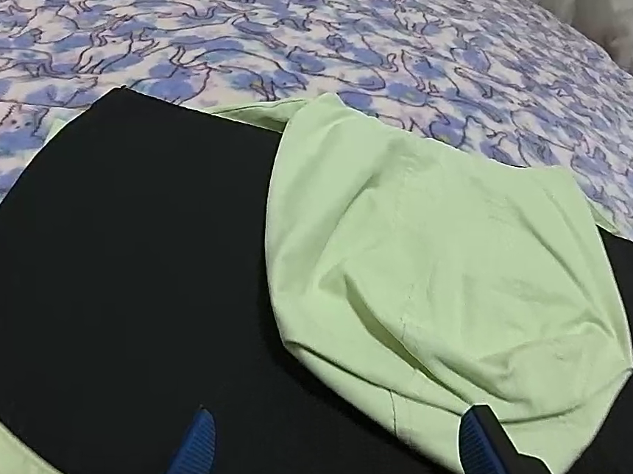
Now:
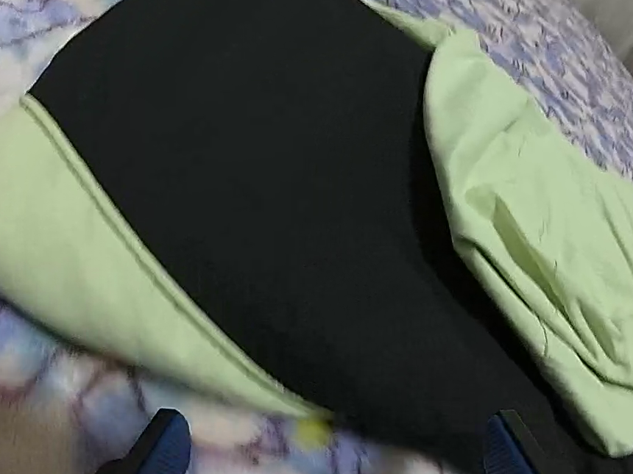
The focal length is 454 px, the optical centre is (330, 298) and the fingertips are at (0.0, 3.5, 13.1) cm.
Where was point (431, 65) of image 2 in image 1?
[277, 155]
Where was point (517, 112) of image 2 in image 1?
[374, 167]
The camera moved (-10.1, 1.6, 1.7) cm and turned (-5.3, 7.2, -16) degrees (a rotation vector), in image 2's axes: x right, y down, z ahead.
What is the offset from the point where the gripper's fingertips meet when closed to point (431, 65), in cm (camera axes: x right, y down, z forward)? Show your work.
In image 1: (277, 155)
Lens distortion: too large to triangulate
Estimated depth: about 25.0 cm
Right of the camera: about 6.3 cm
Down from the camera: about -14.5 cm
From the fingertips = (right, down, depth) - fingertips = (6.3, -14.5, 25.0) - (0.0, 3.5, 13.1) = (6.3, -18.0, 11.9) cm
Between the fingers? no
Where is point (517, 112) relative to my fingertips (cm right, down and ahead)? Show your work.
In image 1: (374, 167)
Lens distortion: too large to triangulate
Estimated depth: about 26.6 cm
Right of the camera: about 12.4 cm
Down from the camera: about -12.4 cm
From the fingertips = (right, down, depth) - fingertips = (12.4, -12.4, 26.6) - (0.0, 3.5, 13.1) = (12.4, -15.9, 13.5) cm
Between the fingers? no
